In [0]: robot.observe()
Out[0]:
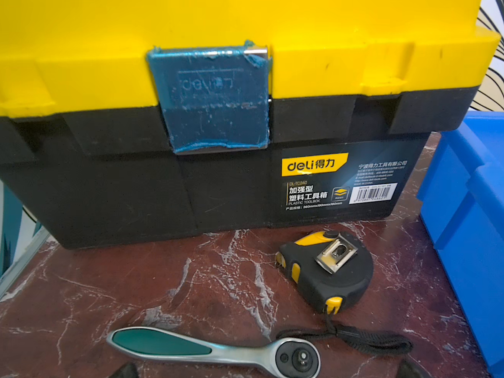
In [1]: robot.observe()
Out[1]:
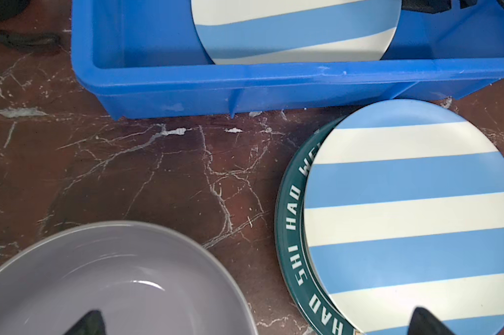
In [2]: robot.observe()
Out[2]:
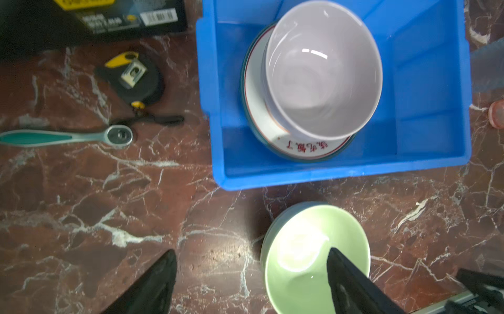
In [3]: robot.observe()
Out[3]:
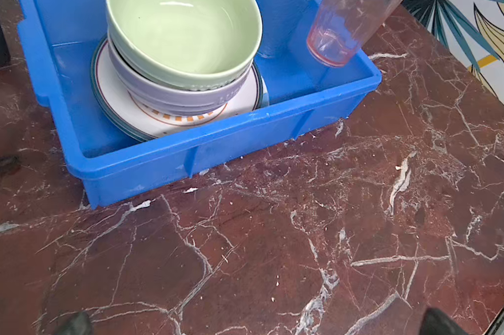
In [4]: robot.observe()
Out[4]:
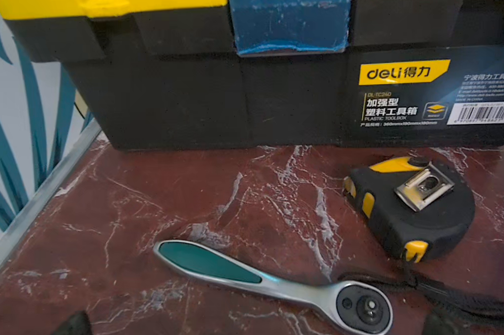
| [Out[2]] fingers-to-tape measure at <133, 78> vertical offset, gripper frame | up 0.07 m |
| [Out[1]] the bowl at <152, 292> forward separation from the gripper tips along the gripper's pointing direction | 0.12 m |
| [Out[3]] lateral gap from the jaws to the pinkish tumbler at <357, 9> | right 0.11 m |
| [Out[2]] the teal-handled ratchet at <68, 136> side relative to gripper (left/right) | left |
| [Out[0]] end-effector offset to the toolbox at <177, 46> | left 0.05 m, up 0.11 m and forward 0.11 m |
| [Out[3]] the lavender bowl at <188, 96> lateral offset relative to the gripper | left 0.06 m |
